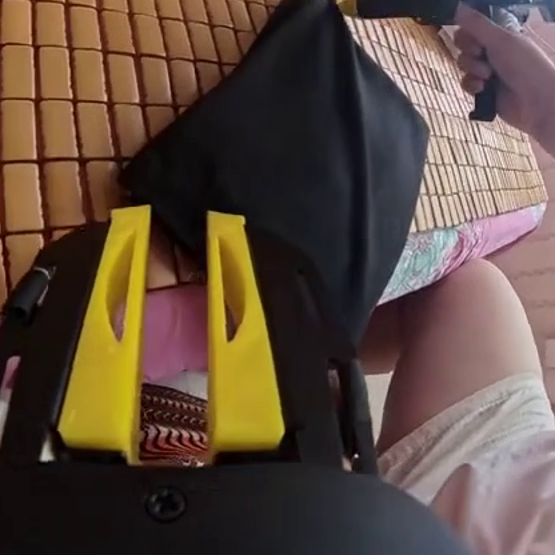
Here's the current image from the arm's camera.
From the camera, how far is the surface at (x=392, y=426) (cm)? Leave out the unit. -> 41.3
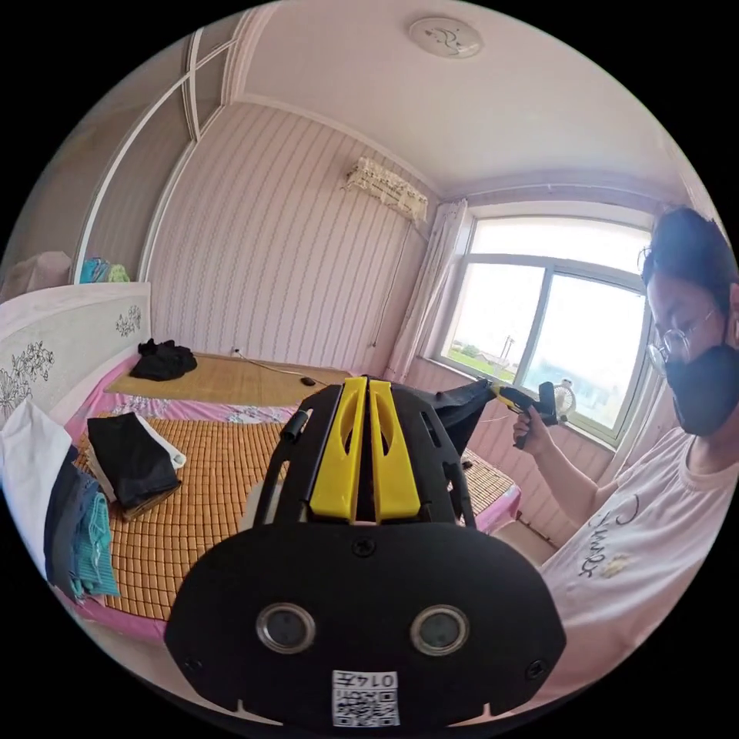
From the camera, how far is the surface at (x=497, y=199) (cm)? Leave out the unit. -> 169.4
